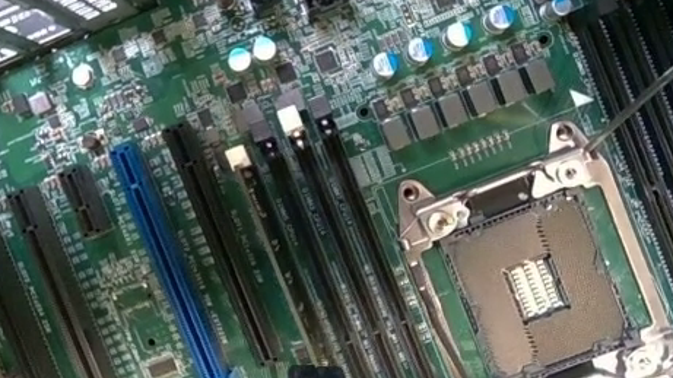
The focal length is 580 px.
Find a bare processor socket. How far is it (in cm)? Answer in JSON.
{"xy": [540, 291], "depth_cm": 20.1}
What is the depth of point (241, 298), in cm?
20.0
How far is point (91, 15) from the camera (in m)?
0.192
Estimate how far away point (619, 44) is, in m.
0.192
